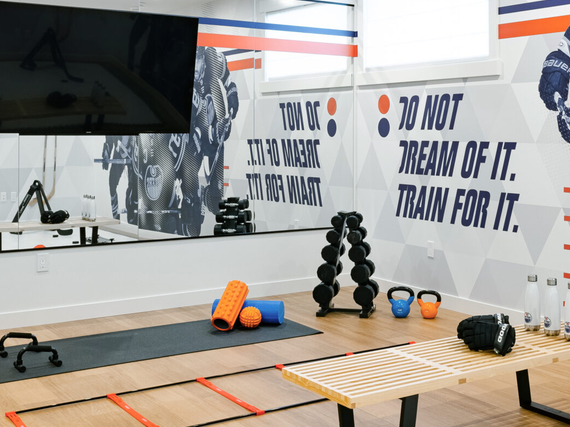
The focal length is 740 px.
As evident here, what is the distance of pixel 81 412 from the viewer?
12.3 feet

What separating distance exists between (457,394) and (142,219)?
113 inches

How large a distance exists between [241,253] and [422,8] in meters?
2.53

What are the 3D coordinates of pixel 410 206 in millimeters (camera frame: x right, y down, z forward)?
(1054, -61, 6221)

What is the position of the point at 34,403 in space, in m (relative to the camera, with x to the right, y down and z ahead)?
(-1.26, 0.95, 3.88)

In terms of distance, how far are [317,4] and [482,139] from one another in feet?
6.74

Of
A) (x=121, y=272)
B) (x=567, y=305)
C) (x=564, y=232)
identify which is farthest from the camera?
(x=121, y=272)

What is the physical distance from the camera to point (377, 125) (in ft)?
21.3

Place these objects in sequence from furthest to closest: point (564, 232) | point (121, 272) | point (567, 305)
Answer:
point (121, 272)
point (564, 232)
point (567, 305)

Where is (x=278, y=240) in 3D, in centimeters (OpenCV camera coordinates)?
(-5, 23, 646)

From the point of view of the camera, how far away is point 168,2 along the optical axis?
577 centimetres

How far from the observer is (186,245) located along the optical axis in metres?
6.03

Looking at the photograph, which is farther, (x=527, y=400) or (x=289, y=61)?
(x=289, y=61)

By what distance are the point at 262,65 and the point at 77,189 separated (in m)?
1.87

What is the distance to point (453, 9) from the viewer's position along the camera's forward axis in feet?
18.8

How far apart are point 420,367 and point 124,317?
10.4 feet

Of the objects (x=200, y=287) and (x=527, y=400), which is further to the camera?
(x=200, y=287)

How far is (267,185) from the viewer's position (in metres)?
6.33

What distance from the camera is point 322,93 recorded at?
6.60 metres

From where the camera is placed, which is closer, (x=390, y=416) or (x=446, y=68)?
(x=390, y=416)

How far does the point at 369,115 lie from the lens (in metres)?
6.58

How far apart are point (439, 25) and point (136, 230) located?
2.90 m

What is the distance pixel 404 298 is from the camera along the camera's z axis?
620cm
